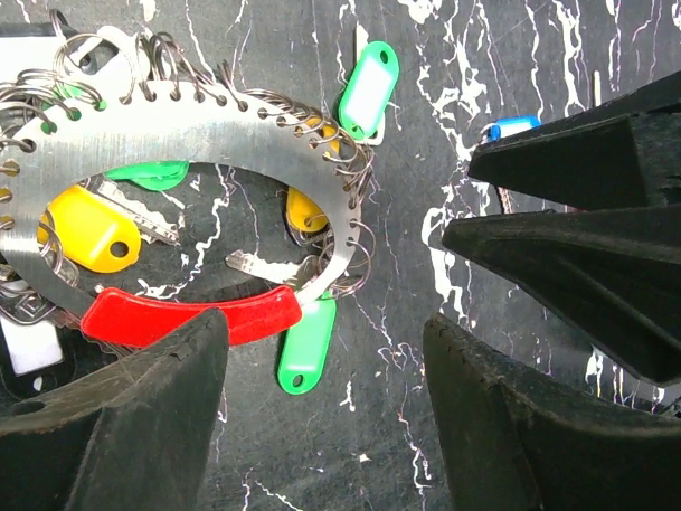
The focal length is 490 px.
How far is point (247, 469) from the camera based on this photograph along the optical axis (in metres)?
0.205

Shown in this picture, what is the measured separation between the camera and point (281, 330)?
0.195 meters

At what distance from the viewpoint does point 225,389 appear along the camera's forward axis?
197 millimetres

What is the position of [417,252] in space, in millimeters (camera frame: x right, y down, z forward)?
(40, -2, 251)

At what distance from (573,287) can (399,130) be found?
122 millimetres

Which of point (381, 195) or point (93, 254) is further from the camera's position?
point (381, 195)

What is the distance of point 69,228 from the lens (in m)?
0.154

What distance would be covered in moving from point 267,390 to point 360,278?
6.5cm

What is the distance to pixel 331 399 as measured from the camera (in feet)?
0.746

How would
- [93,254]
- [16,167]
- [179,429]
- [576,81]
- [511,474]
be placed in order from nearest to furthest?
[511,474] → [179,429] → [16,167] → [93,254] → [576,81]

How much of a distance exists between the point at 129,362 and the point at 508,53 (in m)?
0.268

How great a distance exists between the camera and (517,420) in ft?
0.247

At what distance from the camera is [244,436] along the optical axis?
203mm

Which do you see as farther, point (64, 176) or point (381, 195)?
point (381, 195)

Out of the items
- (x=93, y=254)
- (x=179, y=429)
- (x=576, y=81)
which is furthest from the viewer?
(x=576, y=81)

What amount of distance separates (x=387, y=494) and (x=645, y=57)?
1.194 ft

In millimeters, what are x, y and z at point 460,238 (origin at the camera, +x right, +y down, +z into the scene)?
(38, -5, 156)

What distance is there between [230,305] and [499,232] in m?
0.100

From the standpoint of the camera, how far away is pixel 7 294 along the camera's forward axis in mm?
147

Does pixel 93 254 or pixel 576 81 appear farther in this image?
pixel 576 81

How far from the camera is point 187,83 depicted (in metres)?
0.162

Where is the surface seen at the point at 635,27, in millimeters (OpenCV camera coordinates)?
(216, -167, 357)

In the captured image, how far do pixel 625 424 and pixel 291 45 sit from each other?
0.187 m
